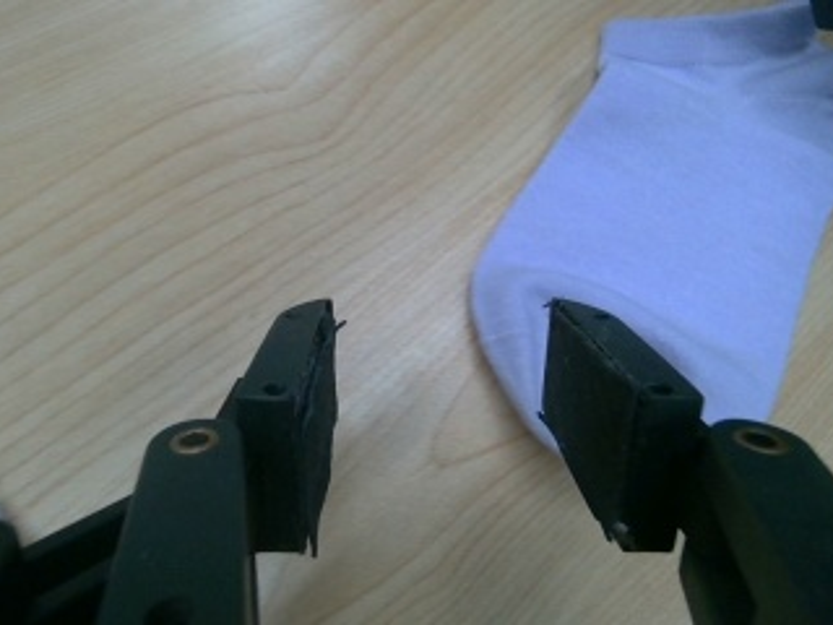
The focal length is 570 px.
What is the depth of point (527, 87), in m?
0.189
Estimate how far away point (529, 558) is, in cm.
12.7
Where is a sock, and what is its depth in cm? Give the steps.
Position in the image: (665, 222)
Edge pixels: (541, 164), (806, 281)
Apparent size = sqrt((806 - 541)^2 + (281 - 164)^2) = 290 px
Actual size ≈ 8.2 cm
Depth = focal length * actual size / apparent size = 570 * 8.2 / 290 = 16.1 cm
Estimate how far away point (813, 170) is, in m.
0.179
